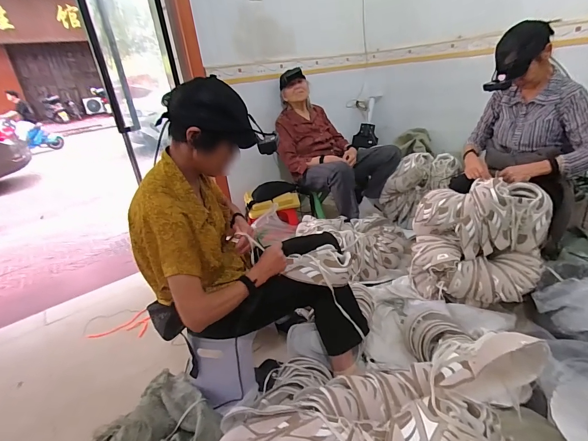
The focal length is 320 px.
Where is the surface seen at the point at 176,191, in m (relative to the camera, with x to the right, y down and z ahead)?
(-0.285, -0.070, 0.787)

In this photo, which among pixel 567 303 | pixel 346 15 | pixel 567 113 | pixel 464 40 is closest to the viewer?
pixel 567 303

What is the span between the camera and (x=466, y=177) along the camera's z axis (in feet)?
4.25

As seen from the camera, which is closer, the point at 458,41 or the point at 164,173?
the point at 164,173

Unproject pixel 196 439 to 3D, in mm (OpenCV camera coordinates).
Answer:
(-246, 550, 815)

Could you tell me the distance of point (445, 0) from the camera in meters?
1.80

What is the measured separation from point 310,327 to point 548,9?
71.69 inches

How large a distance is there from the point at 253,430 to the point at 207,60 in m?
1.65

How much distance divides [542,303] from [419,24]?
1699 mm

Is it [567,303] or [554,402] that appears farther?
[567,303]

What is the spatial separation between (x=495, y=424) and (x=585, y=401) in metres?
0.22

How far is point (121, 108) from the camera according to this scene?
86.82 inches

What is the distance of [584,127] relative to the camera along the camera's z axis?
1147 mm

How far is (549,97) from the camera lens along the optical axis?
120.1 centimetres

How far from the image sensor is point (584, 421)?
0.62 metres

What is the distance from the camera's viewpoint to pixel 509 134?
1.34m

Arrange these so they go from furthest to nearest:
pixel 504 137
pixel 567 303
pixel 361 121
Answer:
pixel 361 121
pixel 504 137
pixel 567 303

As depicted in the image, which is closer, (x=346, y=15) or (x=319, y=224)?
(x=319, y=224)

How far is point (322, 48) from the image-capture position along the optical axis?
219.0 cm

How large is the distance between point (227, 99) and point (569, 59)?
160.7 cm

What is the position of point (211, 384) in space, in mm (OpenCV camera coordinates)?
(-243, 486, 961)

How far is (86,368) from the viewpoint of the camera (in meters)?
1.24

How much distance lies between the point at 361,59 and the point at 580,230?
61.91 inches
